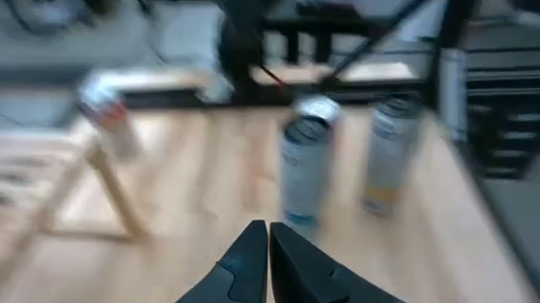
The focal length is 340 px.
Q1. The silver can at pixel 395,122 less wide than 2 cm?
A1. nope

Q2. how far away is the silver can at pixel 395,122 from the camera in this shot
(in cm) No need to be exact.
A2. 36 cm

